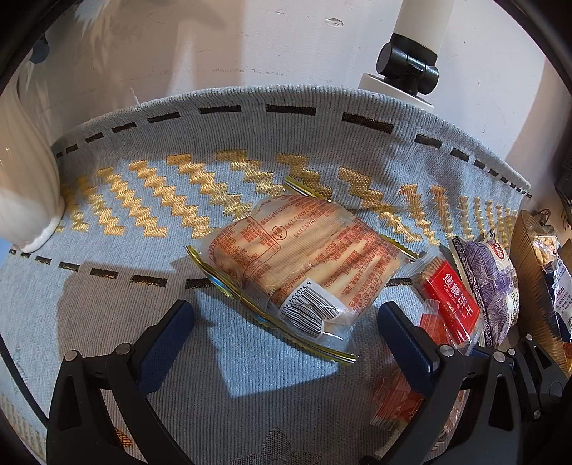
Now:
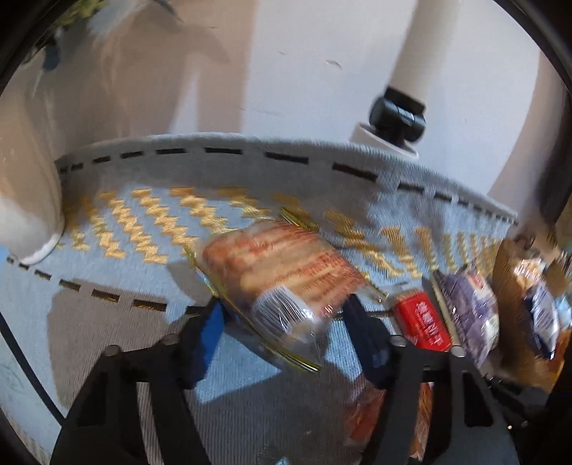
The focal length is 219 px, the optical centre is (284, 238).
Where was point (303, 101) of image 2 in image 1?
[306, 59]
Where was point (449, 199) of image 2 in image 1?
[466, 158]
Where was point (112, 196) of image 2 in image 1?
[109, 172]
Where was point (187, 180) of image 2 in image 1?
[185, 144]
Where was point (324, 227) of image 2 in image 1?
[338, 189]
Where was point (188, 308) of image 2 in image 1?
[188, 281]
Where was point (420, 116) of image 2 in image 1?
[432, 66]
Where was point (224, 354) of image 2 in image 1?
[229, 331]
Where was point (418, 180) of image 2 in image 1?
[435, 133]
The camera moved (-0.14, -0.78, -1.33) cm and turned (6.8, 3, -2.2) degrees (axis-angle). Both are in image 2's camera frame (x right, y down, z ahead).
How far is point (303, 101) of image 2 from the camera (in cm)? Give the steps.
Same point in image 1: (306, 59)
Lens distortion: too large to triangulate
Estimated depth ≈ 16.0 cm
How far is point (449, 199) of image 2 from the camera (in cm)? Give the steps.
Same point in image 1: (466, 158)
Lens distortion: too large to triangulate
Estimated depth ≈ 13.4 cm
